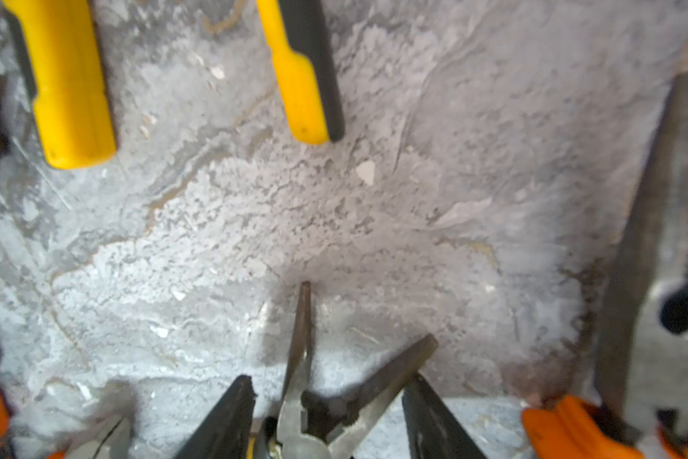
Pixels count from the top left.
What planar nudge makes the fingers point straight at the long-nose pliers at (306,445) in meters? left by 0.009 m, then down by 0.018 m
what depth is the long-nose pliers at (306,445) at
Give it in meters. around 0.098 m
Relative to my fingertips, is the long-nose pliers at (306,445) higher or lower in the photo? lower
